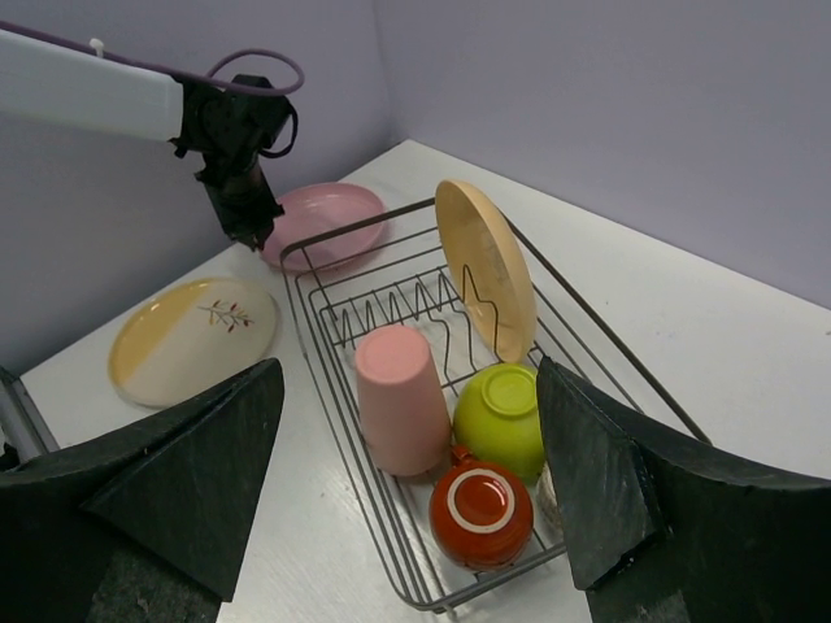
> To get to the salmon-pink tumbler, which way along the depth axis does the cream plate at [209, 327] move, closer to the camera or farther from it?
closer
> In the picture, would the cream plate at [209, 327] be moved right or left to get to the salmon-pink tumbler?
right
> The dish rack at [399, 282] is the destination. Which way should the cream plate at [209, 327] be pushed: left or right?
right
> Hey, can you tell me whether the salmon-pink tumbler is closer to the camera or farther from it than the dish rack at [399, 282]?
closer
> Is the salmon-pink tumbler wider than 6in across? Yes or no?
No.
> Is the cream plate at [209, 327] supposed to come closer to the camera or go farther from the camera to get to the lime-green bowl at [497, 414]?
closer
